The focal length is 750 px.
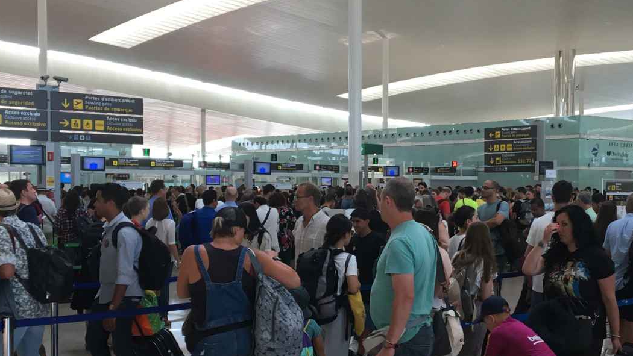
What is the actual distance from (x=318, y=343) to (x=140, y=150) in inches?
2315

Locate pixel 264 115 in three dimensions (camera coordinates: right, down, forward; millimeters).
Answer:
(-3120, -3746, 46233)

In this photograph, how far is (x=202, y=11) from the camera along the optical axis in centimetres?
2568

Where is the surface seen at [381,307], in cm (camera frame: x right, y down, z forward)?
(34, 68, 389)

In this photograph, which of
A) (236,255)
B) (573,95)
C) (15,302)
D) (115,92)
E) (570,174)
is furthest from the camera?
(115,92)

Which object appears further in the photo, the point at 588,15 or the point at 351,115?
the point at 588,15

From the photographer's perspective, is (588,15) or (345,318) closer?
(345,318)

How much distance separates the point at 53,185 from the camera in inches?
591

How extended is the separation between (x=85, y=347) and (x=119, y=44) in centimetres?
2341

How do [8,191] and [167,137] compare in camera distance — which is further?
[167,137]

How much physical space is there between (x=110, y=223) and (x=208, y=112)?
4002 cm

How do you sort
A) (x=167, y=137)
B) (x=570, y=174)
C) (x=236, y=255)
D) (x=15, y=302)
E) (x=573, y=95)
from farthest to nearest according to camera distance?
(x=167, y=137), (x=573, y=95), (x=570, y=174), (x=15, y=302), (x=236, y=255)

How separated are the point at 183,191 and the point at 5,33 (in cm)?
1482

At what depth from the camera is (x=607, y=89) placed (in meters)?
42.0

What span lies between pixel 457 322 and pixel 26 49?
31.6m

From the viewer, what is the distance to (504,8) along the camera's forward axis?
24.3 metres

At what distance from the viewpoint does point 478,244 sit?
5.47 m

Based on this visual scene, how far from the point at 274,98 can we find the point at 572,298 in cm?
4215

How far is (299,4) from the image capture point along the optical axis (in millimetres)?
24150

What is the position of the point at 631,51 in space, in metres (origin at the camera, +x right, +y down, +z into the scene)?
(13.67, -5.51, 31.87)

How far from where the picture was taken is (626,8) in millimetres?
23821

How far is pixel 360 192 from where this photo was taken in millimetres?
6435

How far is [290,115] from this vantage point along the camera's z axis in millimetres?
48346
